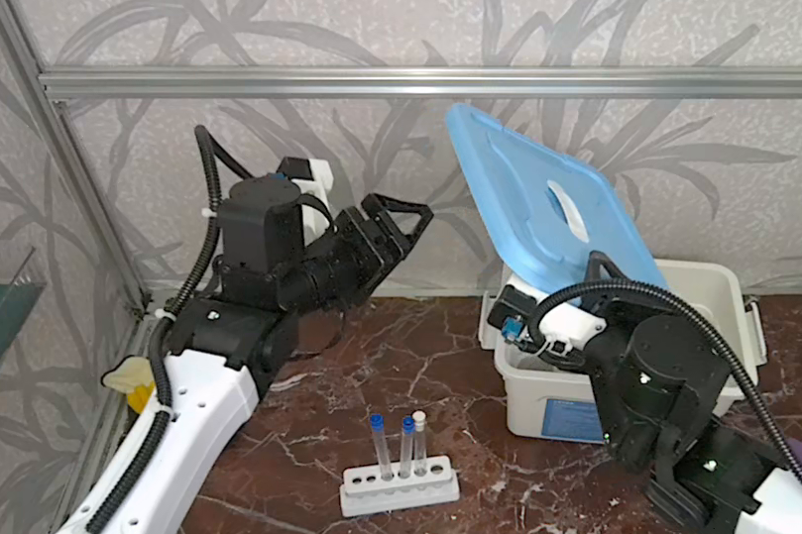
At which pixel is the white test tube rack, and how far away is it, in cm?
(367, 488), 96.6 cm
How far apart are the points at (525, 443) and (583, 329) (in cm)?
44.1
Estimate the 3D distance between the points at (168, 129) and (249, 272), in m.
0.586
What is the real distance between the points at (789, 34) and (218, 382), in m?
0.861
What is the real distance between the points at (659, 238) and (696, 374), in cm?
77.1
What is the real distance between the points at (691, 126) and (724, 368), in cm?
66.8
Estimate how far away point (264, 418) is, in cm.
109.0
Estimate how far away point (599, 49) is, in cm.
96.4
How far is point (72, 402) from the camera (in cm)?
109.9
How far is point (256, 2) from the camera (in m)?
0.913
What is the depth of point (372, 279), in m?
0.681
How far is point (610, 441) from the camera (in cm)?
57.8
